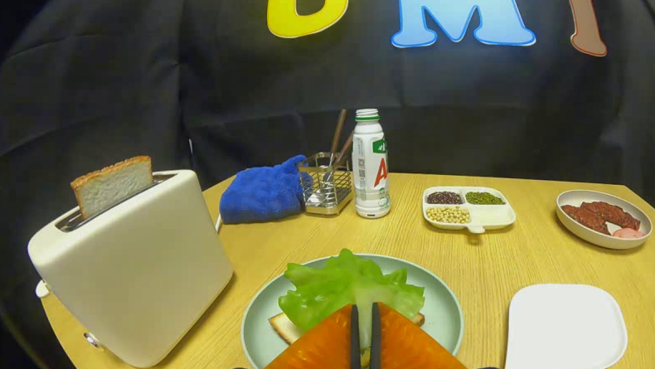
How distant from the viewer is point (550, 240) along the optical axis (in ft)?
1.041

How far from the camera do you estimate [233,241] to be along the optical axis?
46.2 centimetres

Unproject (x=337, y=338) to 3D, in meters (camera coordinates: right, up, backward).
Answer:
(0.002, -0.077, -0.101)

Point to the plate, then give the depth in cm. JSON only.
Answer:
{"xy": [442, 305], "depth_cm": 23.0}

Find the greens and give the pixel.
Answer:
(347,288)

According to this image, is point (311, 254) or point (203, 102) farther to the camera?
point (203, 102)

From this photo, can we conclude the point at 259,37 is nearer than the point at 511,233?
No

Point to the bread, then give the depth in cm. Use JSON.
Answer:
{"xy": [283, 325], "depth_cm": 22.1}

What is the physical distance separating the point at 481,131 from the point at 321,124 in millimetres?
456

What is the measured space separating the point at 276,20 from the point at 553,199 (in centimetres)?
98.1

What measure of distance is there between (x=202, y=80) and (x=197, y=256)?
3.031 feet

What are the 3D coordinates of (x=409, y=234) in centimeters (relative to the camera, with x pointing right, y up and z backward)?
(13.3, -9.3, -42.4)

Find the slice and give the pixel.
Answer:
(109,183)

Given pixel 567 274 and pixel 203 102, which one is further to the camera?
pixel 203 102

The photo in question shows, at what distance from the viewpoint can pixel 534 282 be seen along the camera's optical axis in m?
0.245

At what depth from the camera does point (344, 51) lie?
0.687m

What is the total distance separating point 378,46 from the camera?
0.643 m

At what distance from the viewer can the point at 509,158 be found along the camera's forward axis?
1.993 feet

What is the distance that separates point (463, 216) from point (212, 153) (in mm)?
962

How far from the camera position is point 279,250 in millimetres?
419

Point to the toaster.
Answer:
(136, 267)

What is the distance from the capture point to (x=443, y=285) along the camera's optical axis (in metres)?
0.242
